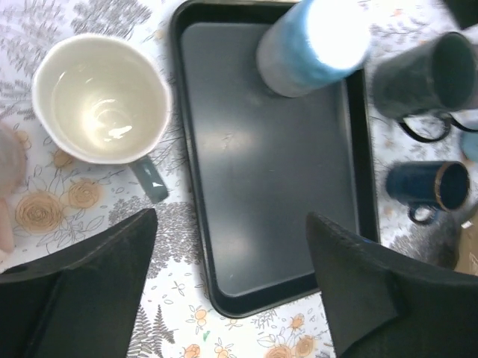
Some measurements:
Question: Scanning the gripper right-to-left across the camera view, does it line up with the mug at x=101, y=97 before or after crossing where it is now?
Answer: after

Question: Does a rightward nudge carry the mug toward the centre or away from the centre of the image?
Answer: toward the centre

